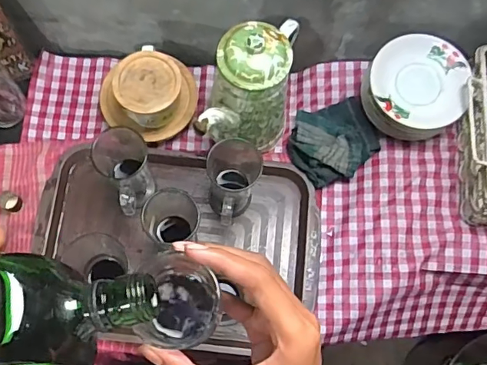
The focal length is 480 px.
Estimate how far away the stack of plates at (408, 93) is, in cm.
74.4
